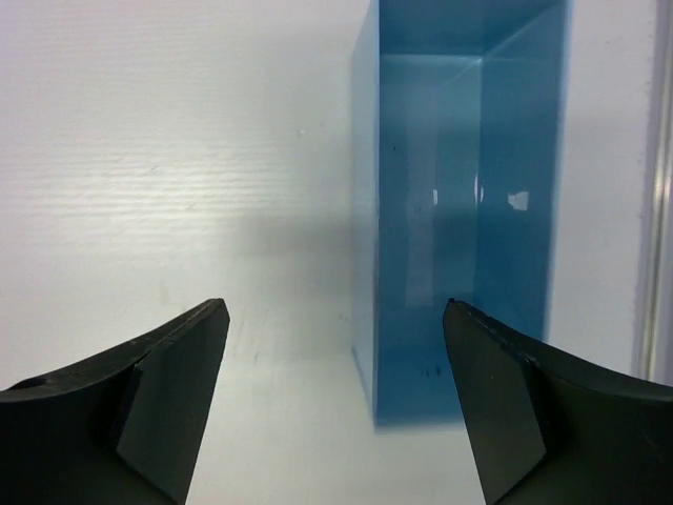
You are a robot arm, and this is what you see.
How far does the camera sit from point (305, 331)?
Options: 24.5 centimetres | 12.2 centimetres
24.5 centimetres
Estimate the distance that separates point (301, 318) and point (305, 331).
0.9 centimetres
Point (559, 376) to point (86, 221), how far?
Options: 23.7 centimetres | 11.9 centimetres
23.7 centimetres
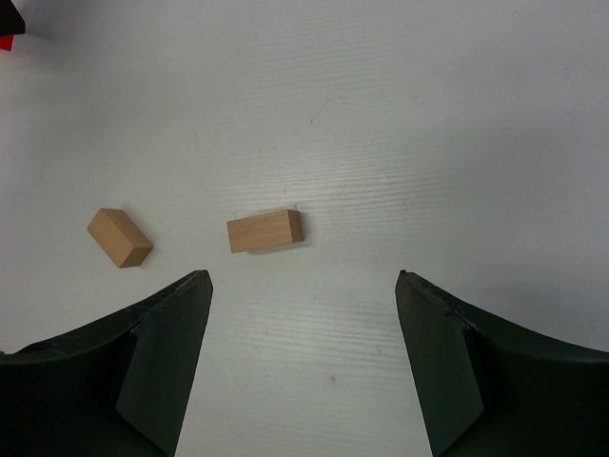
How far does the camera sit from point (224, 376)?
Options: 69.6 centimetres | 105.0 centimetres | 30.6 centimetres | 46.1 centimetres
30.6 centimetres
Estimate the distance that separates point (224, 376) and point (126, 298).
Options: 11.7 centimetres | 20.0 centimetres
11.7 centimetres
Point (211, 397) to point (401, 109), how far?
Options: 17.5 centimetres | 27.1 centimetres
27.1 centimetres
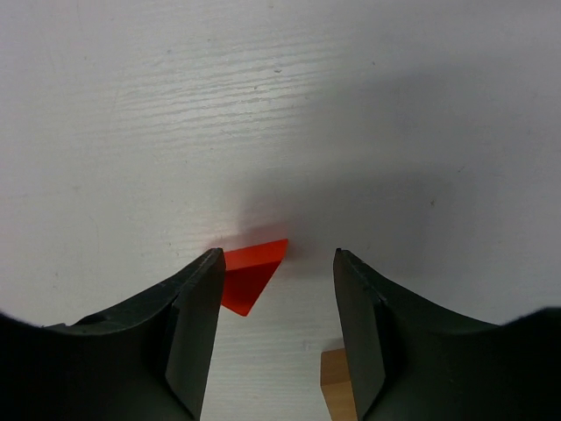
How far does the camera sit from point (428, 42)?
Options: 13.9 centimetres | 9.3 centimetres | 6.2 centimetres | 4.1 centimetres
13.9 centimetres
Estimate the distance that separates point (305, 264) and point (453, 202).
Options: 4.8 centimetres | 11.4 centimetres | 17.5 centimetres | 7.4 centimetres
7.4 centimetres
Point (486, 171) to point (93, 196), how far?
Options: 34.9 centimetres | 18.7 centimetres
18.7 centimetres
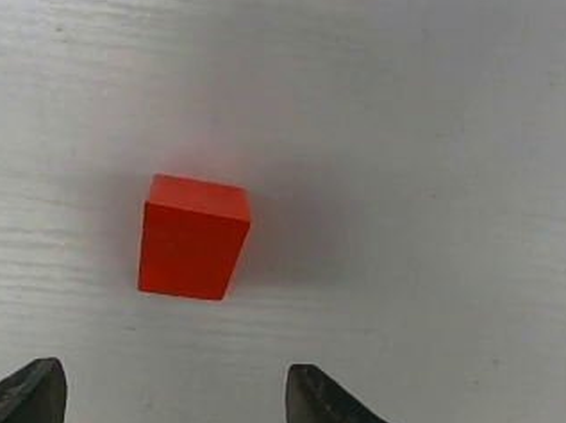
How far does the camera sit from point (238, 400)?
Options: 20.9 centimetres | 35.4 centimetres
20.9 centimetres
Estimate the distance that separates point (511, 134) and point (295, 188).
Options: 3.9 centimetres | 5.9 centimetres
5.9 centimetres
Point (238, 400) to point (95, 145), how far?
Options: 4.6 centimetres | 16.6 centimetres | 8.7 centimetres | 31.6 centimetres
8.7 centimetres
